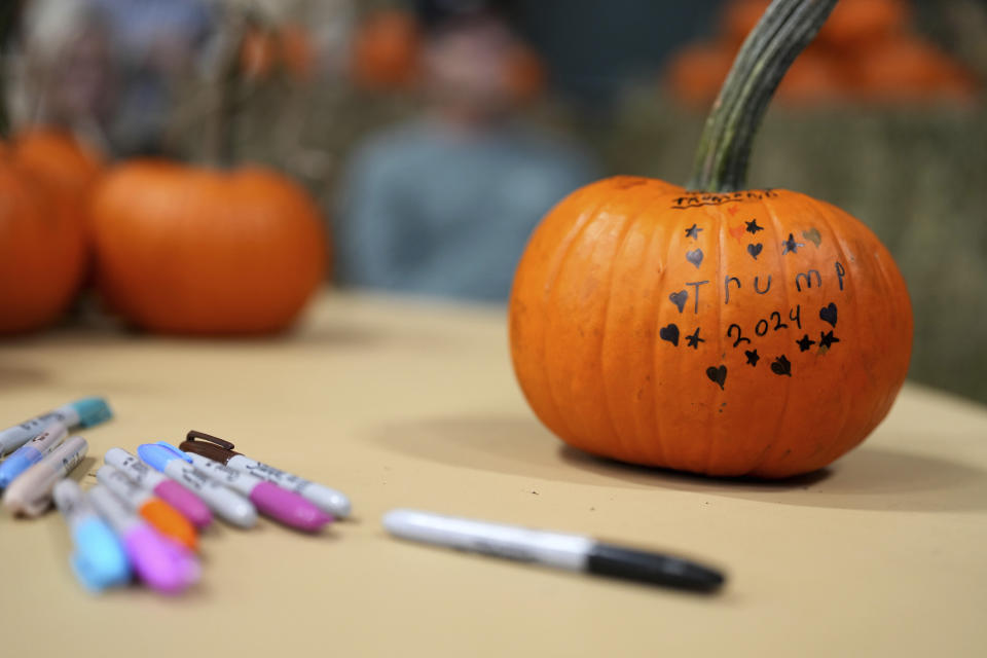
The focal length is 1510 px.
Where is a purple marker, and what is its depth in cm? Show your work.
Pixel: (260, 492)
Endpoints: (159, 441), (324, 523)
Span in the image = sqrt((324 - 159)^2 + (523 - 441)^2) = 184 px
Actual span: about 7.7 cm
Depth = focal length * actual span / span in the image = 1510 * 7.7 / 184 = 63.2 cm
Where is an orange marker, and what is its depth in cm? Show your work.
Pixel: (149, 507)
Endpoints: (99, 470), (196, 543)
Span in the image = sqrt((196 - 99)^2 + (543 - 470)^2) = 121 px
Actual span: about 4.9 cm
Depth = focal length * actual span / span in the image = 1510 * 4.9 / 121 = 61.1 cm
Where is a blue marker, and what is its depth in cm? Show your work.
Pixel: (199, 483)
Endpoints: (142, 444), (255, 522)
Span in the image = sqrt((255 - 142)^2 + (522 - 444)^2) = 137 px
Actual span: about 5.8 cm
Depth = focal length * actual span / span in the image = 1510 * 5.8 / 137 = 63.9 cm
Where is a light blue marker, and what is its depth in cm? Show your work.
Pixel: (90, 541)
Endpoints: (62, 480), (113, 586)
Span in the image = sqrt((113 - 62)^2 + (586 - 480)^2) = 118 px
Actual span: about 4.4 cm
Depth = focal length * actual span / span in the image = 1510 * 4.4 / 118 = 56.3 cm
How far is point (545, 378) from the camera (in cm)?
76.6
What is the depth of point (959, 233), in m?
1.545
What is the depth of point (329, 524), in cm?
63.6
